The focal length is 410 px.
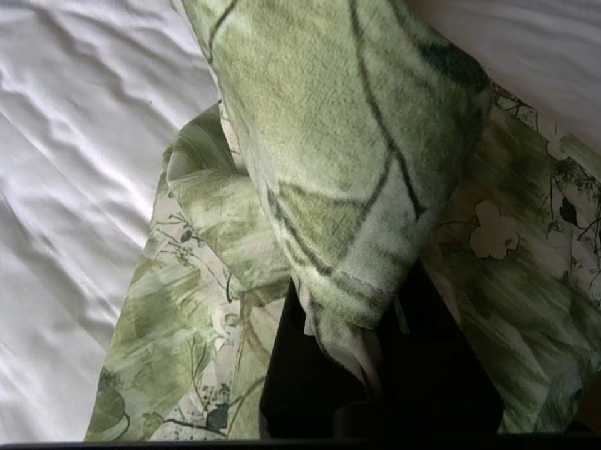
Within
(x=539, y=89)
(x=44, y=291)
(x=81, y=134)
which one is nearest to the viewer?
(x=44, y=291)

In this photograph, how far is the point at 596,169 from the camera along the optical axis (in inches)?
13.00

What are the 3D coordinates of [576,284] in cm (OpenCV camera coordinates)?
(21.0, 4.6, 29.9)

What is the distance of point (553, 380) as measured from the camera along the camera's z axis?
0.272 m

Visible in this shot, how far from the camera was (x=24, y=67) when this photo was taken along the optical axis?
331 millimetres

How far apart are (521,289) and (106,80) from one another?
36.4cm

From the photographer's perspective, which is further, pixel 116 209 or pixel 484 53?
pixel 484 53

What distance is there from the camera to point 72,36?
349 millimetres

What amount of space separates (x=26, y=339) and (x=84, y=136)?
0.152 m

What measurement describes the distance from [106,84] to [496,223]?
0.330 meters

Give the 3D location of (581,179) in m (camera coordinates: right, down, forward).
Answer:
(0.234, -0.038, 0.328)

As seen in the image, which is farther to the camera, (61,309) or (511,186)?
(511,186)

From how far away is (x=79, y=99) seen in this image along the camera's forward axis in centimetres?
32.4

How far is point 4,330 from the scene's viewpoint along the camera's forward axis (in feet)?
0.829

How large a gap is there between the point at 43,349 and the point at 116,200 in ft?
0.357

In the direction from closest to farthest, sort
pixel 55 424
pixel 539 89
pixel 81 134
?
pixel 55 424 < pixel 81 134 < pixel 539 89

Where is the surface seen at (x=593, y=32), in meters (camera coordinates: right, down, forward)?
(0.294, -0.193, 0.396)

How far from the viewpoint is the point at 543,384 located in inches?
10.63

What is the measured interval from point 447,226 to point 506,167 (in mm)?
76

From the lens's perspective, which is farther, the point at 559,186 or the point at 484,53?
the point at 484,53

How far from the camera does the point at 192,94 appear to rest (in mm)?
337

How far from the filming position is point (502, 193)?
31.7 cm

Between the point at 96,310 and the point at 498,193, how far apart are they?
1.000 feet
